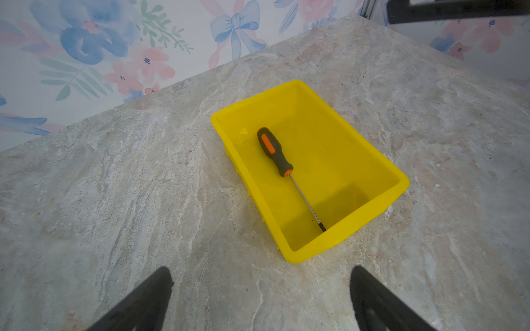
Q1. Where in the image can you see the bin?
A1. (315, 249)

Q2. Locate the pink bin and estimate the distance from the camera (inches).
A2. not in this picture

